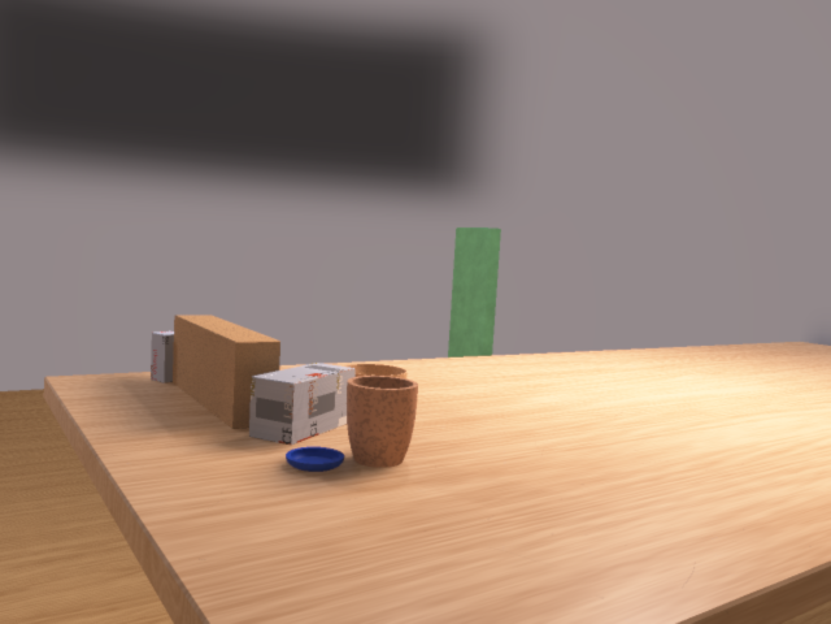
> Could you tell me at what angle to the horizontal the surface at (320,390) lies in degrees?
90
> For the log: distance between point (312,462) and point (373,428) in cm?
6.4
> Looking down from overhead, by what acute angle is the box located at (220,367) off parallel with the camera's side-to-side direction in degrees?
57
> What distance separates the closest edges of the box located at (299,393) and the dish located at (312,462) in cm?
3.7
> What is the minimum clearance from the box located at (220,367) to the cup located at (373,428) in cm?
11.9
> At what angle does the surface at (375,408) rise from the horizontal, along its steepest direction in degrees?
88
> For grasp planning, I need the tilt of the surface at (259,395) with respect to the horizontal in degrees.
90
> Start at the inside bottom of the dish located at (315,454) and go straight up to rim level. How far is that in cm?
0.7
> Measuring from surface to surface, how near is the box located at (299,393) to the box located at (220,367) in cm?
0.5
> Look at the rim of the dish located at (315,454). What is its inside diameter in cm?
4.3
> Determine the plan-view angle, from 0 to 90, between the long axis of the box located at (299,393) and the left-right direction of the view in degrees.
65
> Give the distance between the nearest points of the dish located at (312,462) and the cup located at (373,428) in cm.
0.9
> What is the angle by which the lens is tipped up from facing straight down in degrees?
85
